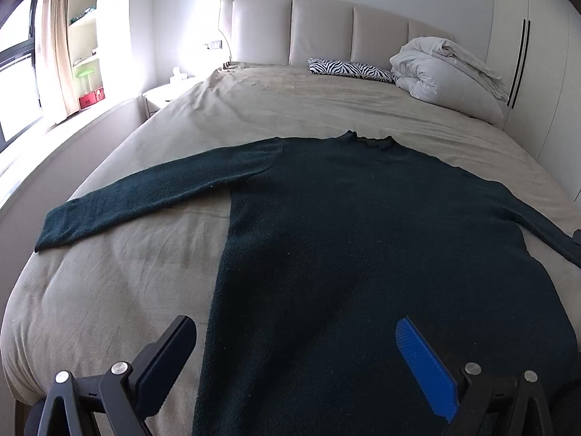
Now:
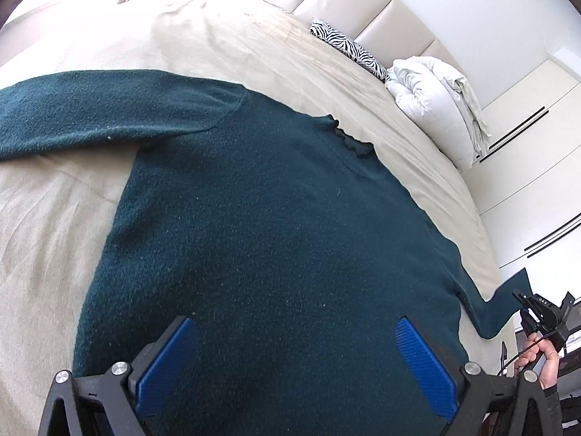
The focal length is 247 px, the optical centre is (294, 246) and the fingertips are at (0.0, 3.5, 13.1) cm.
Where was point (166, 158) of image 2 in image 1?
[249, 188]
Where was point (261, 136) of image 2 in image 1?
[304, 161]
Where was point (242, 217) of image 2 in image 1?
[306, 204]
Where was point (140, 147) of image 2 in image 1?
[231, 187]
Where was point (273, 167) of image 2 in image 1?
[319, 175]
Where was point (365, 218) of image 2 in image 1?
[401, 187]
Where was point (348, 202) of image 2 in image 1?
[382, 181]
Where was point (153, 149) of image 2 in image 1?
[239, 186]
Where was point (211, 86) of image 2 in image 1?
[257, 145]
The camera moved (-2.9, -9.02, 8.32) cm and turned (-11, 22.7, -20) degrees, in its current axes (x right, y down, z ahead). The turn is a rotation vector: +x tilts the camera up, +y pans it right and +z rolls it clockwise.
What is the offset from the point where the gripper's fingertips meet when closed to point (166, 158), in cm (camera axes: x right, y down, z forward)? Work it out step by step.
Match in image 1: (249, 188)
Lens distortion: too large to triangulate
Depth ≈ 15.8 cm
Right of the camera ≈ -9.5 cm
Down from the camera ≈ -6.6 cm
From the fingertips = (right, down, depth) - fingertips = (-9.5, -6.6, 15.8) - (0.0, 3.5, 13.1) = (-9.5, -10.1, 2.7) cm
Between the fingers? no
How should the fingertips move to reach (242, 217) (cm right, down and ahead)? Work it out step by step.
Match in image 1: (306, 204)
Lens distortion: small
Corrected for the turn = (306, 204) rotated by (11, -22.7, 20) degrees = (229, 139)
Parallax in y = 139 - 217 = -78 px
Pixels from centre = 139 - 246 = -107 px
Depth = (focal length · move down - pixels from centre · move ahead) / parallax = (247 · (-9.02) - (-107) · 8.32) / (-78) = (-2227.94 - (-890.24)) / (-78) = -1337.7 / (-78) = 17.2 cm
Right of the camera = (x - centre x) · depth / focal length = (242 - 294) · 17.2 / 247 = -3.6 cm
Down from the camera = (y - centre y) · depth / focal length = (217 - 246) · 17.2 / 247 = -2.0 cm
From the fingertips = (right, down, depth) - fingertips = (-3.6, -2.0, 17.2) - (0.0, 3.5, 13.1) = (-3.6, -5.5, 4.1) cm
Between the fingers? no
